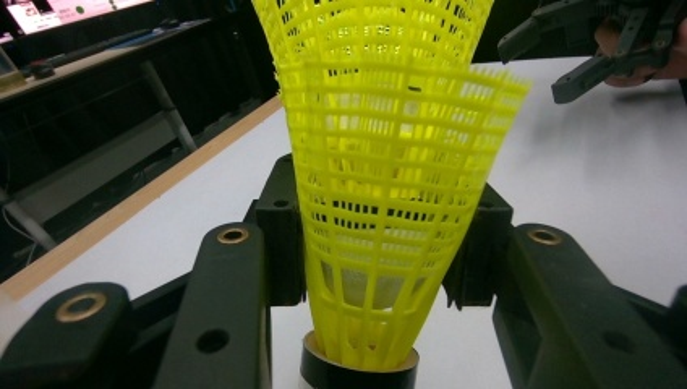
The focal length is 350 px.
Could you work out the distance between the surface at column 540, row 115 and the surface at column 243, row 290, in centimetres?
Roughly 41.8 centimetres in a straight line.
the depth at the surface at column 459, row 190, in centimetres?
The surface at column 459, row 190 sits about 7.1 centimetres away.
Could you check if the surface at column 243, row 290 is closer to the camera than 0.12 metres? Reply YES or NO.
YES.
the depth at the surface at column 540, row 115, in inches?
Around 15.4 inches.
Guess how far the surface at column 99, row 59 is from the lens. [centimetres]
Somewhere near 112.4 centimetres.
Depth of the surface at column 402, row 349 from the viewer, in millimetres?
Looks like 85 millimetres.
